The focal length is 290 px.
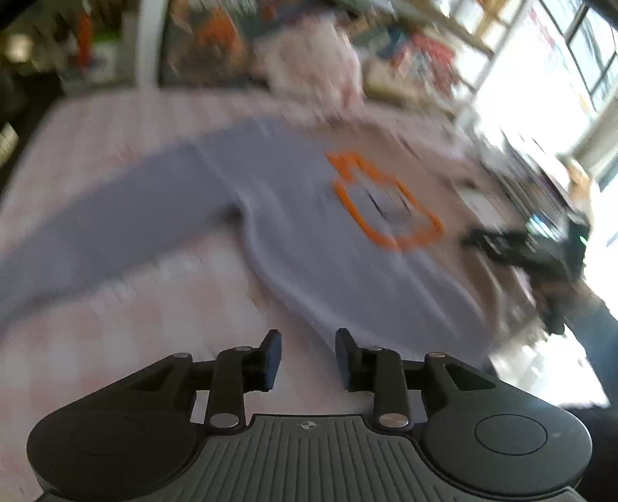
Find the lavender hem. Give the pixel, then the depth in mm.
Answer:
[347,301], 253 mm

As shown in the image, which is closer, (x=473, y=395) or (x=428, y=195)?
(x=473, y=395)

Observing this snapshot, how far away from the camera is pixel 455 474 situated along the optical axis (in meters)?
0.04

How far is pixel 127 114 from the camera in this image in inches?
13.22

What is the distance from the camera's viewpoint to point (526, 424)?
0.05 m

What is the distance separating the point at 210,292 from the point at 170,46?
469mm

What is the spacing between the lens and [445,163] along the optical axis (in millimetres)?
558

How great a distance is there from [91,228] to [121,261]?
56 mm

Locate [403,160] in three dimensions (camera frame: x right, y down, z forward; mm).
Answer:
(169, -193, 479)

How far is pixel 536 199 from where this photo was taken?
1.714 ft

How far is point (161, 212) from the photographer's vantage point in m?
0.25

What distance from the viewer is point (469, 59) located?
680mm

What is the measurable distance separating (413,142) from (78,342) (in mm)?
660

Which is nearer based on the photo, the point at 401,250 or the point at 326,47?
the point at 401,250

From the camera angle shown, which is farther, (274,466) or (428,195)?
(428,195)

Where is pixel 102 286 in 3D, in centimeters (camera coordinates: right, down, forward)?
(-16.9, 1.6, 19.1)

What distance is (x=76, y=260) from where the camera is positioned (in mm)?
193

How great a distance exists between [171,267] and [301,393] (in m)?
0.15
